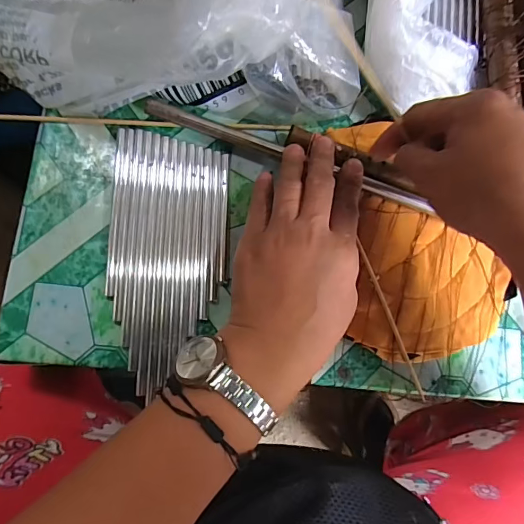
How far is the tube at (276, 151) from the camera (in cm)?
31.5
